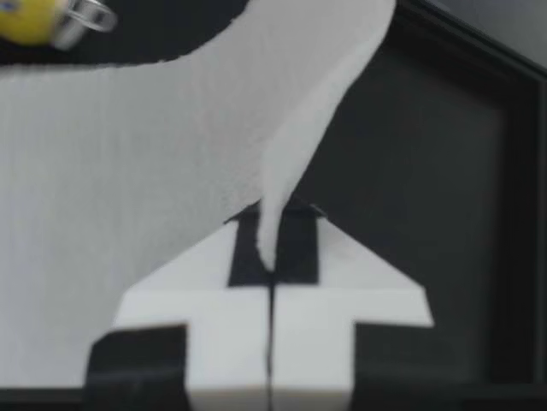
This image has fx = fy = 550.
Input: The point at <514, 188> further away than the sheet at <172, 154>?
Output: yes
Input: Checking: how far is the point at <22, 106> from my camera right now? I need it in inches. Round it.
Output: 10 in
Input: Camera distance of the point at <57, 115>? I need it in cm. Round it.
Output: 25 cm
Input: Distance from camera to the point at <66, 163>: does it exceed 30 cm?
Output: no
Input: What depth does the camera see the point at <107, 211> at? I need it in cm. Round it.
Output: 24 cm
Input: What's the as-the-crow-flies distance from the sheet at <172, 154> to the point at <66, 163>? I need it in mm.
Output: 47 mm
